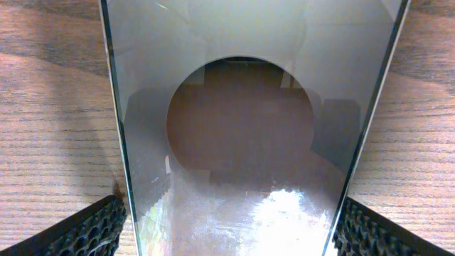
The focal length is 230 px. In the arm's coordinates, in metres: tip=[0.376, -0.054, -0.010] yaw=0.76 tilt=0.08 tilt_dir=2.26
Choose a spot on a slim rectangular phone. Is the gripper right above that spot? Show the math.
Slim rectangular phone: pixel (247, 77)
Going straight down, the gripper lands at: (227, 209)
Gap right in the picture ~ 0.006 m
Gap up in the picture ~ 0.055 m
Picture right, in the arm's axes = (cos(yaw), sin(yaw)) = (cos(0.76), sin(0.76)) = (0.725, 0.689)
Picture up, in the arm's axes = (-sin(yaw), cos(yaw)) = (-0.689, 0.725)
Move = gap right * picture right + gap up * picture up = 0.006 * (0.725, 0.689) + 0.055 * (-0.689, 0.725) = (-0.034, 0.044) m
Target = tip + move = (0.376, -0.054) + (-0.034, 0.044) = (0.342, -0.010) m
Distance to move = sqrt((-0.034)**2 + 0.044**2) = 0.056 m
Lined up (within 0.02 m)? 0.056 >= 0.02, so no
